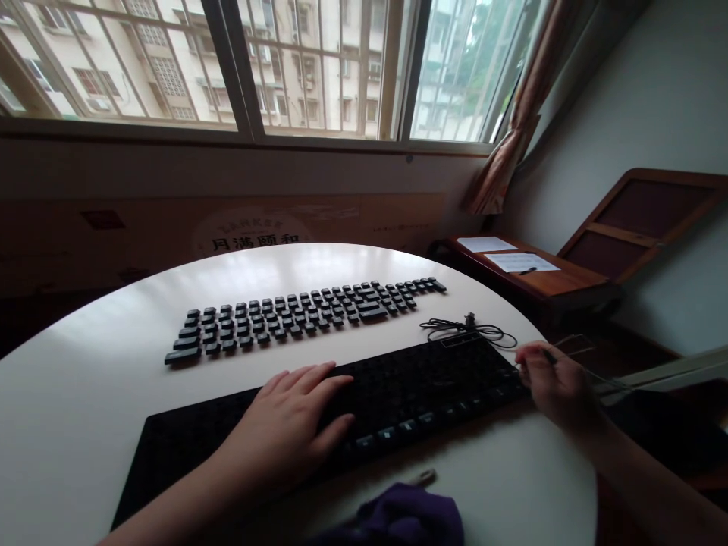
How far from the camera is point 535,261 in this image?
4.091 feet

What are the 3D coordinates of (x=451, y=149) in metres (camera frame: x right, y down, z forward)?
(0.512, -0.961, 1.405)

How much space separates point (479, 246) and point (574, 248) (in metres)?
0.48

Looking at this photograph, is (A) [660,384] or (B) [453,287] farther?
(A) [660,384]

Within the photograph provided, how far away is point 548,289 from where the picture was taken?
39.13 inches

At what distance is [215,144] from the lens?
1063 mm

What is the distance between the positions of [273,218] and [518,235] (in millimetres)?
1438

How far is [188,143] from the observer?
1.08 meters

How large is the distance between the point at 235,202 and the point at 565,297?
5.231 ft

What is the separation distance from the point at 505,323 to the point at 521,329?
0.03 meters

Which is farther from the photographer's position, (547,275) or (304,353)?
(547,275)

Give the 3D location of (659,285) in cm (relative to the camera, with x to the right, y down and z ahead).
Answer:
(137.2, 8.1, 106.9)

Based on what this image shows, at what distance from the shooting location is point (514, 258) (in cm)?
126.4

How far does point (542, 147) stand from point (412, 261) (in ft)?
4.78

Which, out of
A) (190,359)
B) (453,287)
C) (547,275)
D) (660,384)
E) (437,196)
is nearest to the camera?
(190,359)

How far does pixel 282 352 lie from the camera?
0.36 meters

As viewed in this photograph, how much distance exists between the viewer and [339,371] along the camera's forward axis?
31.2 centimetres

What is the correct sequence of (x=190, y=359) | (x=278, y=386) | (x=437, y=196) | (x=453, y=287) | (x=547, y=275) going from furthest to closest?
1. (x=437, y=196)
2. (x=547, y=275)
3. (x=453, y=287)
4. (x=190, y=359)
5. (x=278, y=386)

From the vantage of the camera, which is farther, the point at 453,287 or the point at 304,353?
the point at 453,287

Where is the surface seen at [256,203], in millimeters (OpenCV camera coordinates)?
(-537, -460, 1240)

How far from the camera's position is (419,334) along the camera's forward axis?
392mm

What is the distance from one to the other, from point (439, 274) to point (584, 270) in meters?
1.05

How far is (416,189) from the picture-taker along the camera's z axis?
1488 millimetres
